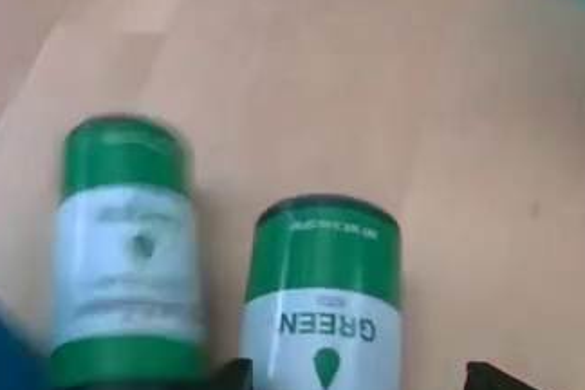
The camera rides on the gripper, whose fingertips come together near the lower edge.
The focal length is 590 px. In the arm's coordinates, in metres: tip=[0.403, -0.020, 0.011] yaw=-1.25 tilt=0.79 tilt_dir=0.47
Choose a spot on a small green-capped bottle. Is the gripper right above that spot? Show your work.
Small green-capped bottle: pixel (320, 360)
Spot straight below the gripper: (355, 385)
Error right in the image ≈ -0.005 m
Error up in the image ≈ 0.002 m
Image right, in the arm's axes = (cos(yaw), sin(yaw)) = (cos(-1.25), sin(-1.25)) = (0.315, -0.949)
Image up, in the arm's axes = (-sin(yaw), cos(yaw)) = (0.949, 0.315)
Move = error right · image right + error up · image up = -0.005 · (0.315, -0.949) + 0.002 · (0.949, 0.315) = (0.000, 0.005) m
Goal = tip + move = (0.403, -0.020) + (0.000, 0.005) = (0.403, -0.015) m
Distance to move = √(0.000² + 0.005²) = 0.005 m
Lined up (within 0.02 m)? 0.005 < 0.02, so yes
